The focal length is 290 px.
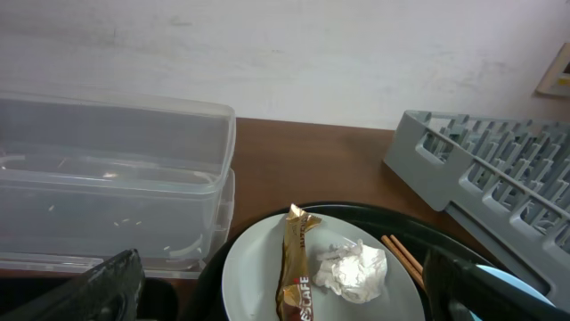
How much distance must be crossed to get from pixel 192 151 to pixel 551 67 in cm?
88.0

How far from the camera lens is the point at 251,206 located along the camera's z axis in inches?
15.06

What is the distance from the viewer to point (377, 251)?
28.5 centimetres

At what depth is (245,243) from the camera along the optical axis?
0.30m

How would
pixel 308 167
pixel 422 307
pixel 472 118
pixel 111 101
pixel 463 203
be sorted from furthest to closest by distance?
1. pixel 472 118
2. pixel 308 167
3. pixel 463 203
4. pixel 111 101
5. pixel 422 307

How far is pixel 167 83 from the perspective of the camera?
55.8cm

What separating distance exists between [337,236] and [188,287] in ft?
0.56

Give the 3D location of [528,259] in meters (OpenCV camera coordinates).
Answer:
(0.274, 0.111, 0.322)

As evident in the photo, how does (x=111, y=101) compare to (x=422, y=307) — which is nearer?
(x=422, y=307)

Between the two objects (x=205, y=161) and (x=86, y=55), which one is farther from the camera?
(x=86, y=55)

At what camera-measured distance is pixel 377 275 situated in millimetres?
275

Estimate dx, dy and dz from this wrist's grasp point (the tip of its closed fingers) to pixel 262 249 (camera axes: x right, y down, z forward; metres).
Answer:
(-0.024, 0.060, 0.213)

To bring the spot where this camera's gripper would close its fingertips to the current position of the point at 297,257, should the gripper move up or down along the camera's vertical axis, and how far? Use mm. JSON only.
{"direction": "down", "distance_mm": 58}

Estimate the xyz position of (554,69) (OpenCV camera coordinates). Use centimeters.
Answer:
(67.1, -22.8, 71.5)

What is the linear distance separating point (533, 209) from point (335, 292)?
25.8cm

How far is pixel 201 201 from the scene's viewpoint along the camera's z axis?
9.19 inches

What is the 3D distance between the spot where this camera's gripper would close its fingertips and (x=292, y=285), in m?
0.17

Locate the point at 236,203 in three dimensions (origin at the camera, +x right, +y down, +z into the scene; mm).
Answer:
(-65, 56, 383)

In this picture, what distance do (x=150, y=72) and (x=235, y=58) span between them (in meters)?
0.16

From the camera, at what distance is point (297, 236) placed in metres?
0.30

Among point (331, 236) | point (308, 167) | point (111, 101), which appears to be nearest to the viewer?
point (331, 236)

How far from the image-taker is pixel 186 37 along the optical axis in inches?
20.58

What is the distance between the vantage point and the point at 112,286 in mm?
79

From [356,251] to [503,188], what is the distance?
23.3 centimetres

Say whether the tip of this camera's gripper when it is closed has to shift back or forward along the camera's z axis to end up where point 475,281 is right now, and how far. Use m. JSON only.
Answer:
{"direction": "back", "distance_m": 0.024}

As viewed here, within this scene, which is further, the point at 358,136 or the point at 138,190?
the point at 358,136

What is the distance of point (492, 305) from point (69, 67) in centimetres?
65.2
